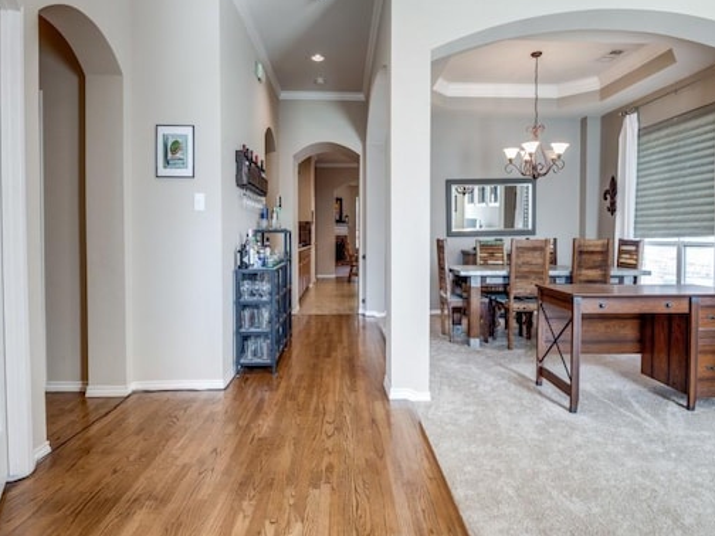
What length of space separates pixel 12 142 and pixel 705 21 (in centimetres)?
423

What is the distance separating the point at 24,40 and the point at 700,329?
3974 mm

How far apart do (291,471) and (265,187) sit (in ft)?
10.1

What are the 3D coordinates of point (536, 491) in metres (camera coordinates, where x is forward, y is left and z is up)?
(1.90, -0.76, -0.94)

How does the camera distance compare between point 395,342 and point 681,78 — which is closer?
point 395,342

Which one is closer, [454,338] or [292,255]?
[454,338]

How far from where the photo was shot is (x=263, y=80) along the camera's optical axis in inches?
175

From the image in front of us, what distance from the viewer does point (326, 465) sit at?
2.13 m

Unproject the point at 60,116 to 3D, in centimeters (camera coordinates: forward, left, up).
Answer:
(297, 206, 105)

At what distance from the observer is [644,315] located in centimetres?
315

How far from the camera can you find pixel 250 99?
3946mm

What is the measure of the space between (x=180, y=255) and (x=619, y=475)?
2.83 meters

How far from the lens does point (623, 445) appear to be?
230 cm

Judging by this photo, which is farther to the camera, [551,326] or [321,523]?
[551,326]

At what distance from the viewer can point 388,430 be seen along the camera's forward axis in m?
2.50

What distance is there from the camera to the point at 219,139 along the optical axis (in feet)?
9.94

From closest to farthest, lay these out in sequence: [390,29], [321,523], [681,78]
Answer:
[321,523], [390,29], [681,78]

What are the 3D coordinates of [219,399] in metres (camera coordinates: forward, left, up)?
(2.99, 0.93, -0.87)

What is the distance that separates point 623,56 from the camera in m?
4.74

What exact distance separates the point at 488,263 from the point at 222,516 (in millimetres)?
4223

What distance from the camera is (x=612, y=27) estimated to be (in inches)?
123

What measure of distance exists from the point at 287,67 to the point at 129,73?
2251 mm

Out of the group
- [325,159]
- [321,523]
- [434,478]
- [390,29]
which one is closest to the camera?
[321,523]
